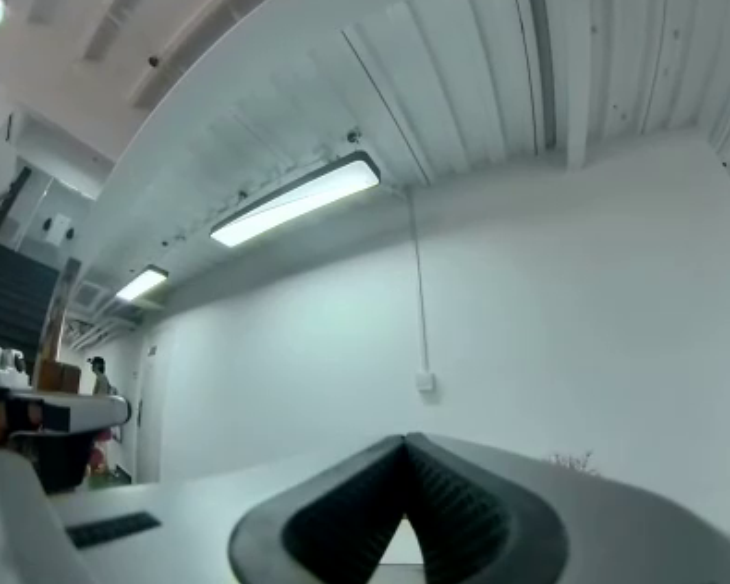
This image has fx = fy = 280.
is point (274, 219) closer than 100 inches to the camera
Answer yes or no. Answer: yes
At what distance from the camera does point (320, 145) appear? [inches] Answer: 61.0
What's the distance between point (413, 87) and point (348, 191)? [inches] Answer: 24.5
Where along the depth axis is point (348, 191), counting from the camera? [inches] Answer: 54.4
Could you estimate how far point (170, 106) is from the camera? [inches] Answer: 40.7
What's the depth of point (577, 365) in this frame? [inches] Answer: 39.5
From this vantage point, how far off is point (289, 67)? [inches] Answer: 43.6
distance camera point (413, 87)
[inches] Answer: 47.1
